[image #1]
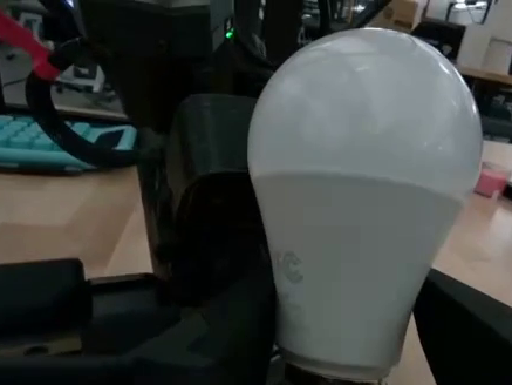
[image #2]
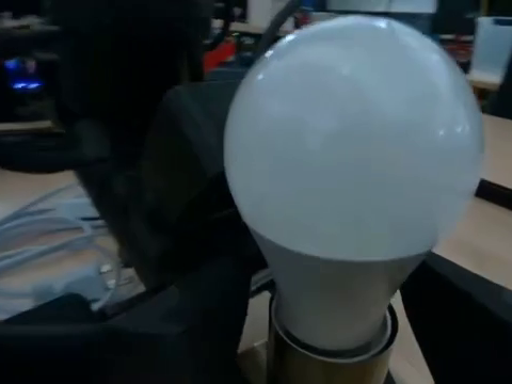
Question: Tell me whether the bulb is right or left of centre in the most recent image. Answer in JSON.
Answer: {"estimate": "right"}

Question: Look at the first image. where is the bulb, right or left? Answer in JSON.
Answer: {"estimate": "right"}

